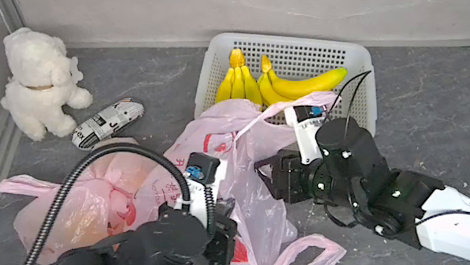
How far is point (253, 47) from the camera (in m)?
1.116
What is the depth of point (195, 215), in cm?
51.8
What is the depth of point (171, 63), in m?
1.195
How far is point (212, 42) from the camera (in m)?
1.101
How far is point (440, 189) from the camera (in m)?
0.586
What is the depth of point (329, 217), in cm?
72.1
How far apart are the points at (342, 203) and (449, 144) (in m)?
0.504
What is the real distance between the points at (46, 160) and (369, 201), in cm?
69.6
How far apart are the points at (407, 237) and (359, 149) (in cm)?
11.7
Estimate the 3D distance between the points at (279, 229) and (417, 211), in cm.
26.7
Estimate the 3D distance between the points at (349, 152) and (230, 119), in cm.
22.1
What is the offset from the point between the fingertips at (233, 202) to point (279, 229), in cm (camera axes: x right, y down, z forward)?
7.2, 6.2, 8.9
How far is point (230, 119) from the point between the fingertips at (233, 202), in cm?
13.4
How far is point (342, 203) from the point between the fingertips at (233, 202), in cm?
14.9
